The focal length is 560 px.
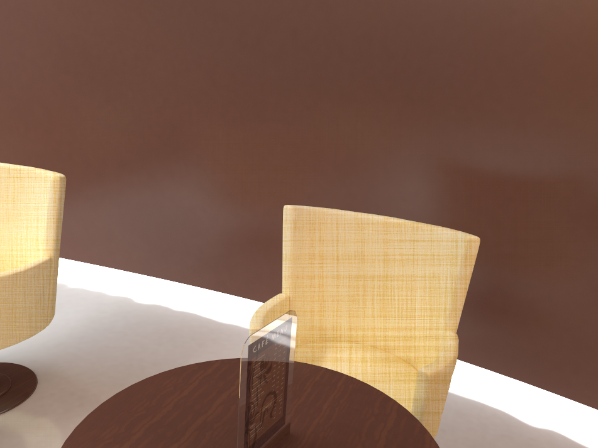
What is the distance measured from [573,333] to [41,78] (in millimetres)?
3456

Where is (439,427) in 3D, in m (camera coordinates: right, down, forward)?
(0.64, 0.92, 2.52)

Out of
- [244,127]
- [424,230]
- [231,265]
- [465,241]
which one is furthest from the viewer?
[231,265]

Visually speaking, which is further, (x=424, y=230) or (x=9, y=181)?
(x=9, y=181)

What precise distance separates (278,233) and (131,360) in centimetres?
106

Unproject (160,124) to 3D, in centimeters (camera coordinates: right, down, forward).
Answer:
(-85, -61, 343)

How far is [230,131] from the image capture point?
128 inches

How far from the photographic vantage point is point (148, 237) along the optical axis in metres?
3.67

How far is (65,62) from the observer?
3.55 m

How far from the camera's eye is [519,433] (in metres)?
2.51

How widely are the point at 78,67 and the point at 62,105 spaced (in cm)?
28

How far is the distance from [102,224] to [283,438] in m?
2.81

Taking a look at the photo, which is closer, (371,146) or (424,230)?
(424,230)

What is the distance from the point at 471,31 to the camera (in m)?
2.55

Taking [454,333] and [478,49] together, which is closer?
[454,333]

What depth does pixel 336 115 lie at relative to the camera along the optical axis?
2965 millimetres

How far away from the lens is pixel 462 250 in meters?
1.90

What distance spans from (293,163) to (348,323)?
117cm

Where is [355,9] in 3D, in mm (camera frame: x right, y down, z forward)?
(285, -1083, 2792)

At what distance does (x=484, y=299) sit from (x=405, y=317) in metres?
0.80

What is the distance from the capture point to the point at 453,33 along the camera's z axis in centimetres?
259

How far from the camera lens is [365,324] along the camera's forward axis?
2.25 meters

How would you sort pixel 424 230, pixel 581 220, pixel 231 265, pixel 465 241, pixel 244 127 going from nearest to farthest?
pixel 465 241 < pixel 424 230 < pixel 581 220 < pixel 244 127 < pixel 231 265
